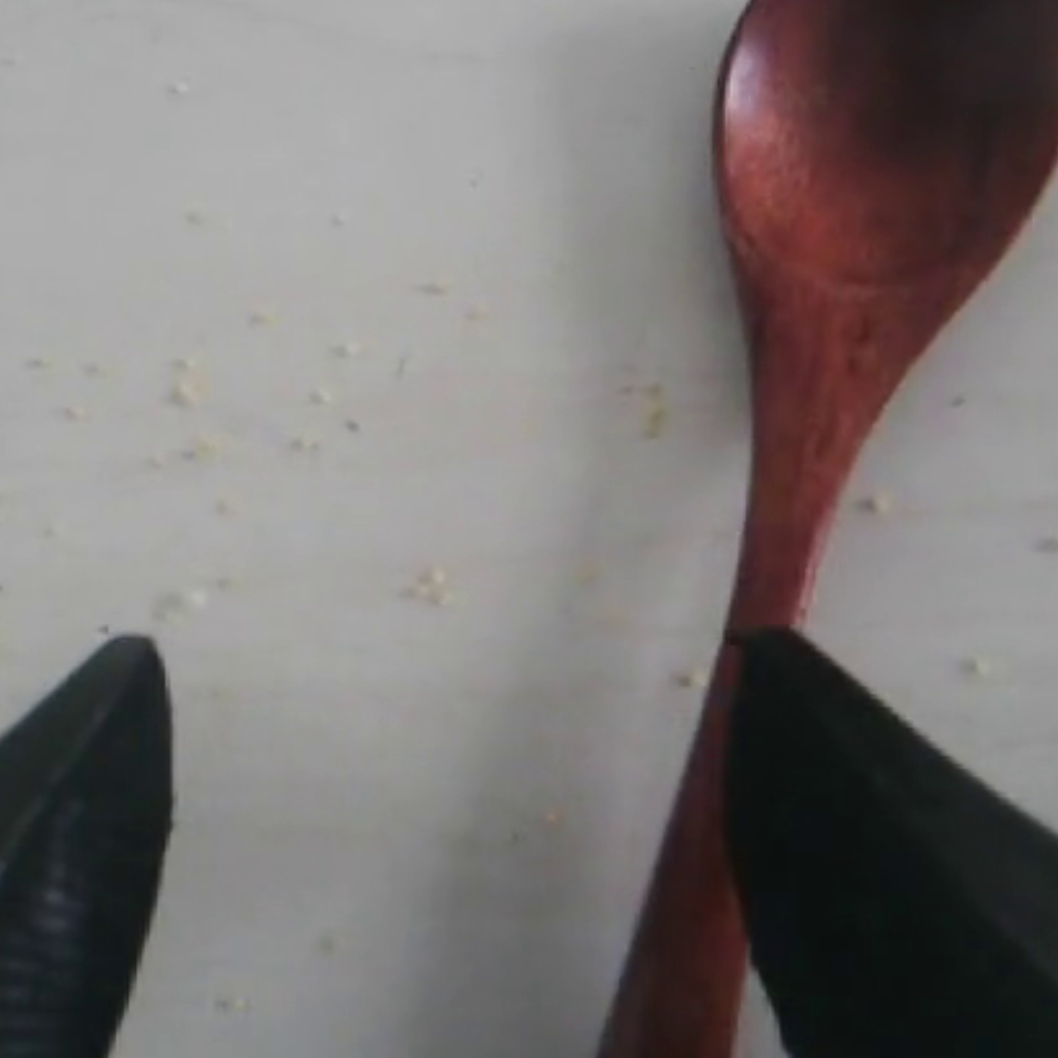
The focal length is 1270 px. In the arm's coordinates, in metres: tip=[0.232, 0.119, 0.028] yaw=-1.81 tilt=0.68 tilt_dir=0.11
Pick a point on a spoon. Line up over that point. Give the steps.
Spoon: at (904, 65)
Spot straight below the gripper: (532, 729)
Gap right in the image ~ 0.049 m
Gap up in the image ~ 0.082 m
Image right, in the arm's axes = (cos(yaw), sin(yaw)) = (cos(-1.81), sin(-1.81)) = (-0.237, -0.972)
Image up, in the arm's axes = (-sin(yaw), cos(yaw)) = (0.972, -0.237)
Move = gap right * image right + gap up * image up = 0.049 * (-0.237, -0.972) + 0.082 * (0.972, -0.237) = (0.068, -0.067) m
Target = tip + move = (0.232, 0.119) + (0.068, -0.067) = (0.300, 0.052) m
Distance to move = sqrt(0.068**2 + (-0.067)**2) = 0.095 m
Lined up before moving (within 0.02 m)? 0.095 >= 0.02, so no
